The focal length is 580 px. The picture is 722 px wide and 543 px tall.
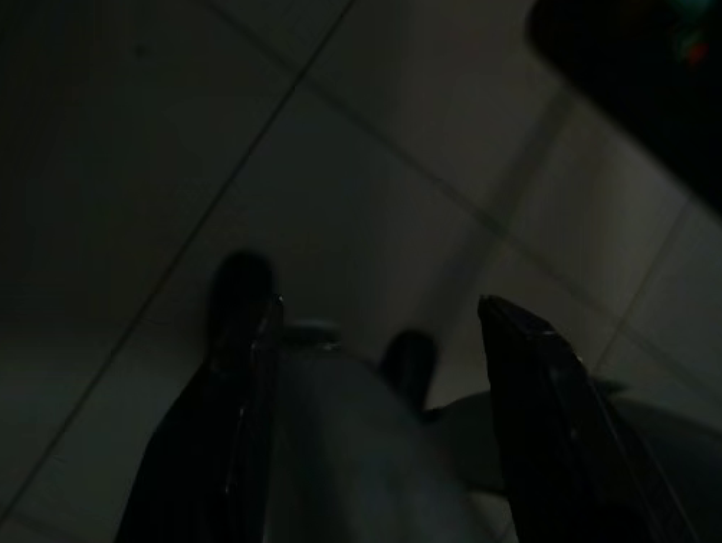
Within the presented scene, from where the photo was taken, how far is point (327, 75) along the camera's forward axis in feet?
2.173

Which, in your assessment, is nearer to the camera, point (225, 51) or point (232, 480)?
point (232, 480)

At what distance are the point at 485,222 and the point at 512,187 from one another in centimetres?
6.1

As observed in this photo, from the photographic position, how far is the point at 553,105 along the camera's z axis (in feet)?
2.493

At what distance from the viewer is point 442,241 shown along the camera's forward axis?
71.3 cm

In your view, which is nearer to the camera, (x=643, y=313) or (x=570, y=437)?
(x=570, y=437)

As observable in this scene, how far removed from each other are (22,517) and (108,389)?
0.149 meters

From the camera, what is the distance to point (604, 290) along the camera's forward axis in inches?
31.75

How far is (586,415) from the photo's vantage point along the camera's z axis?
7.9cm

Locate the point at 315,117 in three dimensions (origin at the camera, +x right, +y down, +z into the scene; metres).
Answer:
(-0.053, -0.178, 0.658)

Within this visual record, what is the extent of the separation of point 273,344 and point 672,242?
0.886 m

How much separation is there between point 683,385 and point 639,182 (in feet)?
1.015

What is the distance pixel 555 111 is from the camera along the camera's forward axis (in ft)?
2.500

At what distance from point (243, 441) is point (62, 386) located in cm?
58.8

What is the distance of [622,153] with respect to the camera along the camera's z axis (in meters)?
0.808

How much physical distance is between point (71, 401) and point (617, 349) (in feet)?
2.294

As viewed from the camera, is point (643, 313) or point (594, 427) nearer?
point (594, 427)

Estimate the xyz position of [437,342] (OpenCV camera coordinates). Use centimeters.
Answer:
(9.4, 8.6, 71.6)

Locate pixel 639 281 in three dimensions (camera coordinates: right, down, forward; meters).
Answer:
(0.396, 0.014, 0.829)

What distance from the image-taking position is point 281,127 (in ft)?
2.119

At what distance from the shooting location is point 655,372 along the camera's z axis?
84.8 cm
